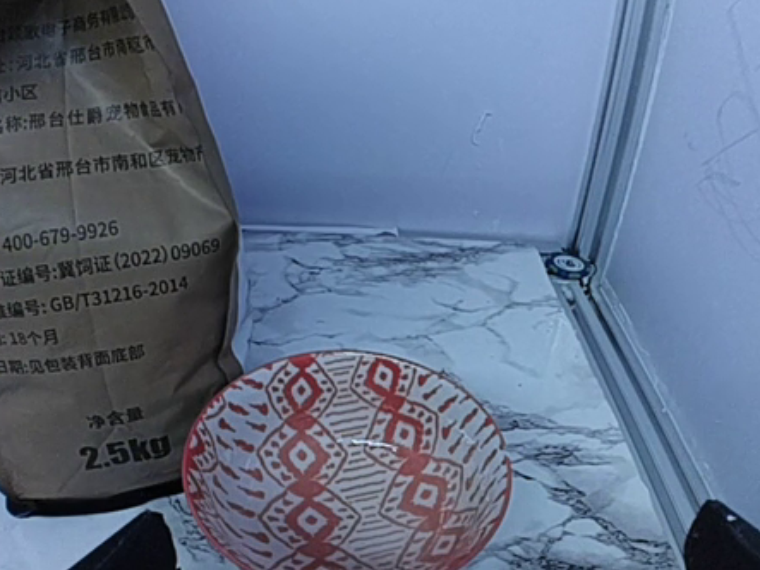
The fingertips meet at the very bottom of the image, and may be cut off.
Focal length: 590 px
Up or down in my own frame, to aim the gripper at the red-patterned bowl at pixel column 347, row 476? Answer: Go down.
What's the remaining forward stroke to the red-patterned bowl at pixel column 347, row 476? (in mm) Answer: Looks like 118 mm.
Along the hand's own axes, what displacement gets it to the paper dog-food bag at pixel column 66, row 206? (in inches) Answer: Move 5 in left, 1 in up and 4 in forward.
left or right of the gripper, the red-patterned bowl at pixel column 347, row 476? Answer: Looks like left.
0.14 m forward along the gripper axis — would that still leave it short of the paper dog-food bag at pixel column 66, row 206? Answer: nope
